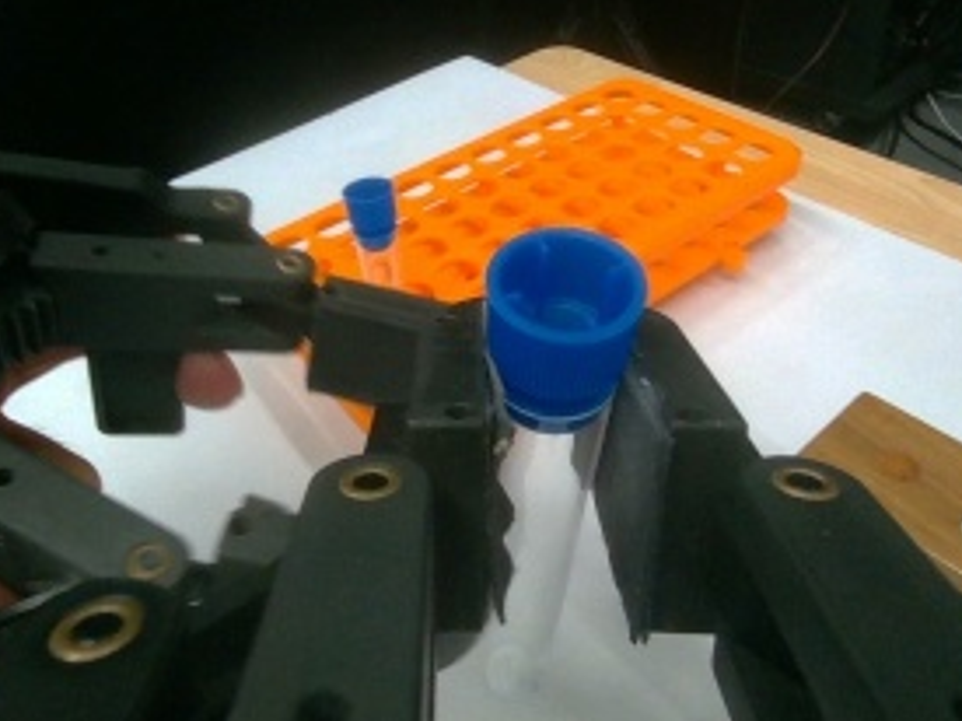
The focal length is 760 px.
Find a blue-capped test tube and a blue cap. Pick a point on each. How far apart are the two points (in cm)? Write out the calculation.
Blue-capped test tube: pixel (369, 194), depth ≈ 23.5 cm
Blue cap: pixel (568, 288), depth ≈ 7.6 cm
Offset in the image plane ≈ 5.5 cm
Depth offset = 23.5 − 7.6 = 15.9 cm
Straight-line distance = √(offset in the image plane² + depth offset²) = √(5.5² + 15.9²) = 16.8 cm
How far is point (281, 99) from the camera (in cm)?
117.3
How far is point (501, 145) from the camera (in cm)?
38.4
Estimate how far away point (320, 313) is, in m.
0.147
